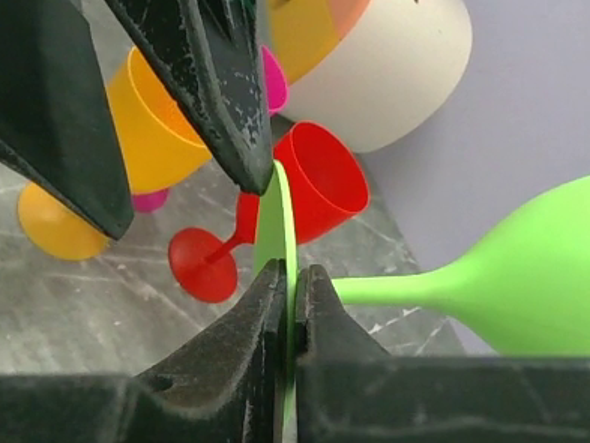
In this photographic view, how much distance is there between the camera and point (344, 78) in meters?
0.600

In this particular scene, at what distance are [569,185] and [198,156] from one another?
0.241 metres

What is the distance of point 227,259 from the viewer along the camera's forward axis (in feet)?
1.847

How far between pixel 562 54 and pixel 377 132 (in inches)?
9.43

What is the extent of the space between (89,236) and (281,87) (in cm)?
19.2

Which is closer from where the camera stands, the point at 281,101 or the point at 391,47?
the point at 281,101

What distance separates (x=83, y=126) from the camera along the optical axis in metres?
0.172

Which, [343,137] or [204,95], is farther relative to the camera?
[343,137]

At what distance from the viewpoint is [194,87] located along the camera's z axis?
0.133 metres

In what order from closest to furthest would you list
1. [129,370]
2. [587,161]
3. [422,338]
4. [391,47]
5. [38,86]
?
[38,86] → [129,370] → [391,47] → [587,161] → [422,338]

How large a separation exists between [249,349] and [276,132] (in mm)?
657

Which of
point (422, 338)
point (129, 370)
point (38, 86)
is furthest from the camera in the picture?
point (422, 338)

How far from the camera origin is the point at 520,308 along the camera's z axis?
0.166 metres

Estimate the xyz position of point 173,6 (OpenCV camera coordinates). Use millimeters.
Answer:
(-25, -44, 121)

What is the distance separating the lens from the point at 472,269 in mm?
174

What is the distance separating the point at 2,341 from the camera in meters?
0.391

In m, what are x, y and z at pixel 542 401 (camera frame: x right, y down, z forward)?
(0.014, 0.010, 0.032)

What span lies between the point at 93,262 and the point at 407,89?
1.203 ft

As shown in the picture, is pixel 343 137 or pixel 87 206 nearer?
pixel 87 206

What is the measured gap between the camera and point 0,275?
1.347 ft

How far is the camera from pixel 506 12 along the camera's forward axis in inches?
27.99

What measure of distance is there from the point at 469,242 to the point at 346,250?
18.0 centimetres

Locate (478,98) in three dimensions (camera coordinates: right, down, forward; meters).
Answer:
(0.236, -0.159, 0.748)
